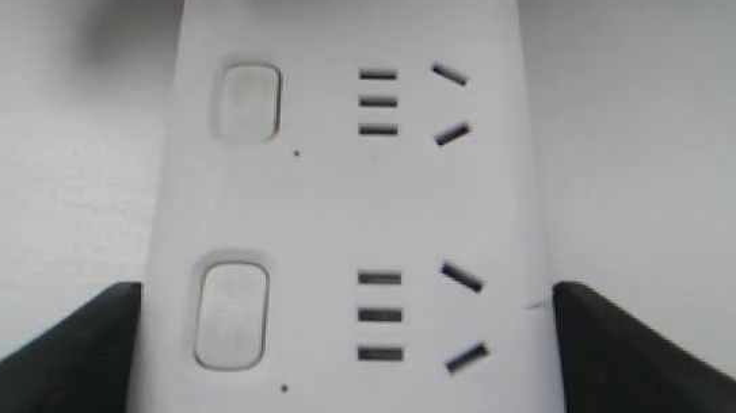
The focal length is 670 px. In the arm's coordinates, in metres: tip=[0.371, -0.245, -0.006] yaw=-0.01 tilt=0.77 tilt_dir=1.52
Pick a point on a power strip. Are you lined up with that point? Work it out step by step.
Power strip: pixel (321, 211)
Going straight down, the gripper lands at: (353, 357)
Gap right in the picture ≈ -0.006 m
Gap up in the picture ≈ 0.024 m
Picture right, in the arm's axes = (cos(yaw), sin(yaw)) = (cos(-0.01), sin(-0.01)) = (1.000, -0.010)
Picture up, in the arm's axes = (-sin(yaw), cos(yaw)) = (0.010, 1.000)
Move = gap right × picture right + gap up × picture up = -0.006 × (1.000, -0.010) + 0.024 × (0.010, 1.000) = (-0.006, 0.024) m
New position = tip + move = (0.371, -0.245) + (-0.006, 0.024) = (0.365, -0.221) m
Distance to move = √((-0.006)² + 0.024²) = 0.025 m
Lined up (within 0.02 m)? 0.025 ≥ 0.02, so no
